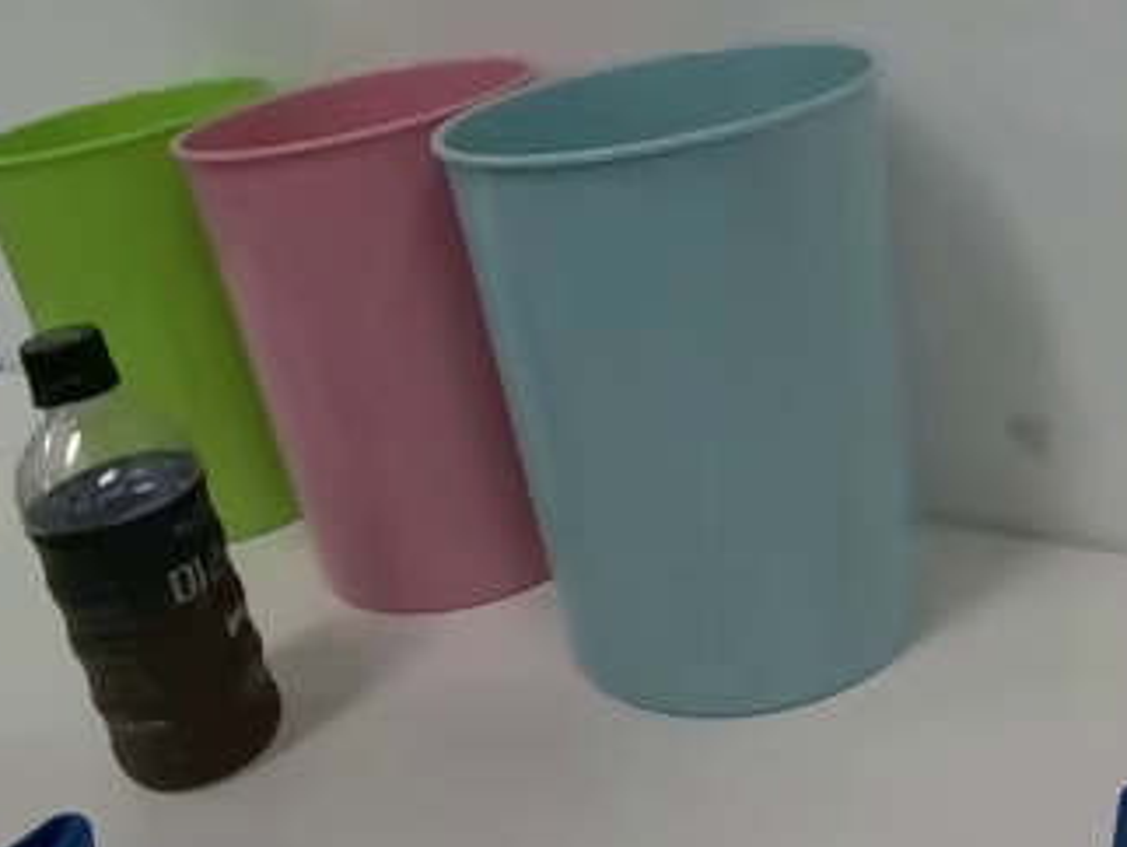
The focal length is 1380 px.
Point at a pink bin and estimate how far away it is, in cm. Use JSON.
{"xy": [341, 250], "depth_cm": 56.0}
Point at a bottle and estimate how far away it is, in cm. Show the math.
Pixel: (131, 537)
Endpoints: (48, 334), (222, 773)
Size in pixels = sqrt((222 - 48)^2 + (773 - 334)^2) = 472 px
Actual size: about 18.4 cm
Depth = focal length * actual size / size in pixels = 1380 * 18.4 / 472 = 53.8 cm
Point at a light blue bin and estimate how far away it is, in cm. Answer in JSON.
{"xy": [691, 320], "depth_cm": 45.4}
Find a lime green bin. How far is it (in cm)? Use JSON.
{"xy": [106, 211], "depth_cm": 66.2}
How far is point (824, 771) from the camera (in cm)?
48.5
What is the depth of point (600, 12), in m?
0.618
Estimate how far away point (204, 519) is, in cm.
52.0
